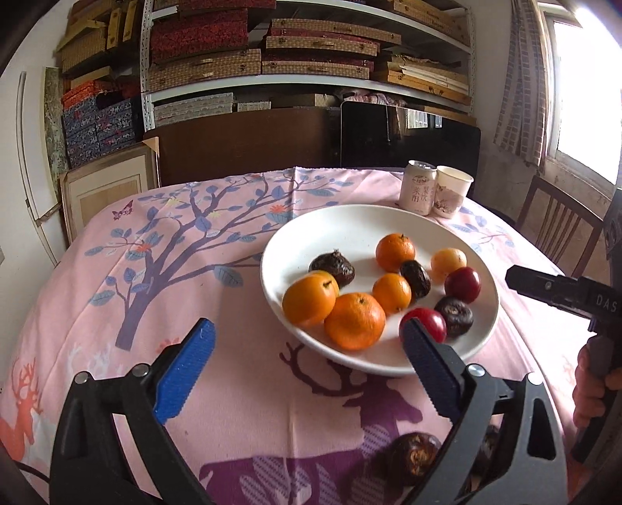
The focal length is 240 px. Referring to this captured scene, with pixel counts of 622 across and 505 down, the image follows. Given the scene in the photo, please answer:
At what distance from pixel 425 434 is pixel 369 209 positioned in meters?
0.289

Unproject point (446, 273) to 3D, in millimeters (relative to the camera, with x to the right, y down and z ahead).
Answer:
(150, 19, 227)

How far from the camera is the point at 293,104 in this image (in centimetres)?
104.3

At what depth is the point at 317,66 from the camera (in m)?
0.863

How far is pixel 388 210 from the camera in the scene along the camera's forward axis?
332mm

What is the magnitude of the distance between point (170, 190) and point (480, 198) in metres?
1.716

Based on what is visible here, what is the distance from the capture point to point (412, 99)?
109.5 centimetres

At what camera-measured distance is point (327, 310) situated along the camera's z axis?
0.536 ft

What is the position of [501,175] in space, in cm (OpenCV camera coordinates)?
(121.9, -50.5, 107.1)

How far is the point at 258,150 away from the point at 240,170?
128 mm

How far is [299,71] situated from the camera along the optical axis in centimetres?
86.6

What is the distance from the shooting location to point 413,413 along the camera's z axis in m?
0.139

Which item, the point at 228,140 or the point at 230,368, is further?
the point at 228,140

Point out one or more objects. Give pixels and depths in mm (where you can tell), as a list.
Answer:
- wooden chair (559, 229)
- white plate (350, 221): 327 mm
- drink can (417, 188): 366 mm
- paper cup (451, 194): 359 mm
- orange (309, 298): 157 mm

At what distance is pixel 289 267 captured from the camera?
254 mm

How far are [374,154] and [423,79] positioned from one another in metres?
0.571

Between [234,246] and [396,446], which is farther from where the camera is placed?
[234,246]

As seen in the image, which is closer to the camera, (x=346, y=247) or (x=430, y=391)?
(x=430, y=391)
